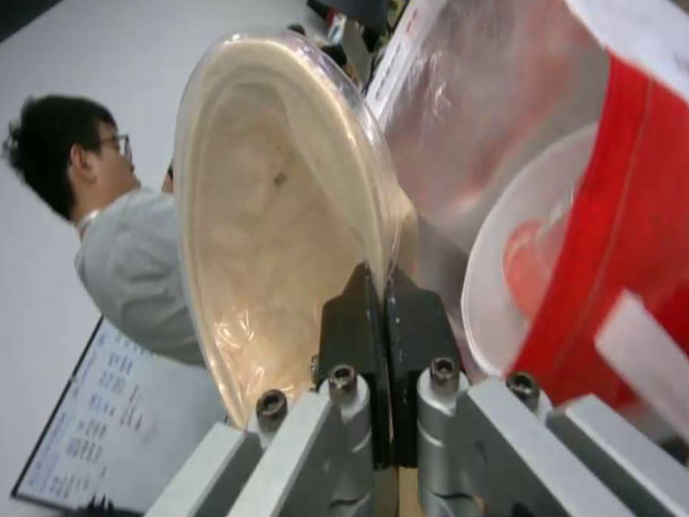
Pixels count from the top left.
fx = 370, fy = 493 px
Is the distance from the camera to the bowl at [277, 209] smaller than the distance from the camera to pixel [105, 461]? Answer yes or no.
yes
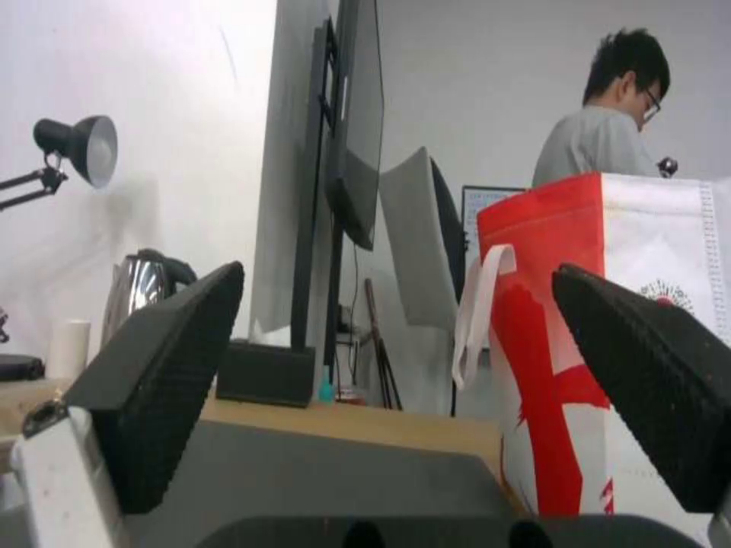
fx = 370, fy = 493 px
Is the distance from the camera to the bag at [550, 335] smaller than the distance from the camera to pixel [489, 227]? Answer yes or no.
yes
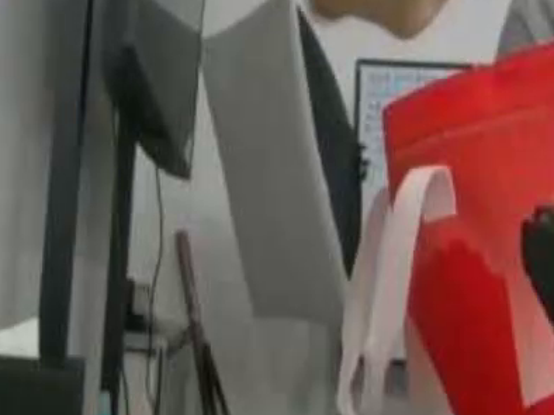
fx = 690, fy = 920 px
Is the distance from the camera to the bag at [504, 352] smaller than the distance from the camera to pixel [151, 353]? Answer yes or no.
yes
